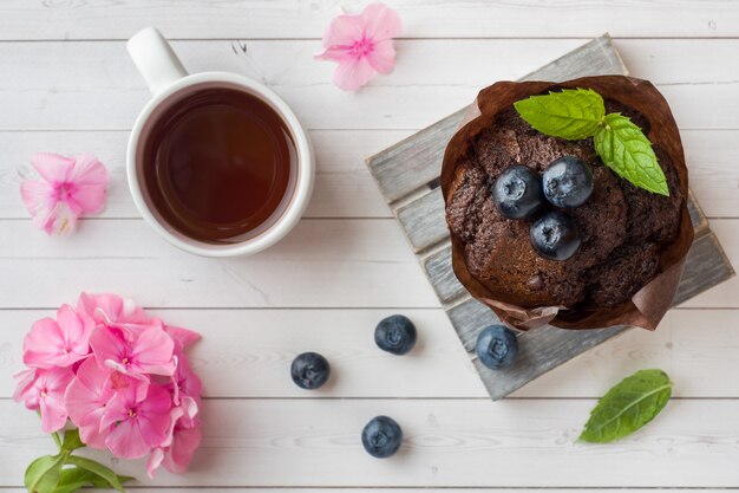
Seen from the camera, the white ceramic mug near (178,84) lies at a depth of 49.0 cm.
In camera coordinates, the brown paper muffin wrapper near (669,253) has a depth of 48.4 cm.
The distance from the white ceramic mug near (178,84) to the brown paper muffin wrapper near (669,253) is 19.4 cm.
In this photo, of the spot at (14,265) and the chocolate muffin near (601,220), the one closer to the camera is the chocolate muffin near (601,220).
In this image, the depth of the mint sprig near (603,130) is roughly 45.8 cm.
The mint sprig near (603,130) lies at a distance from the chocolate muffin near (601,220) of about 3.2 cm.
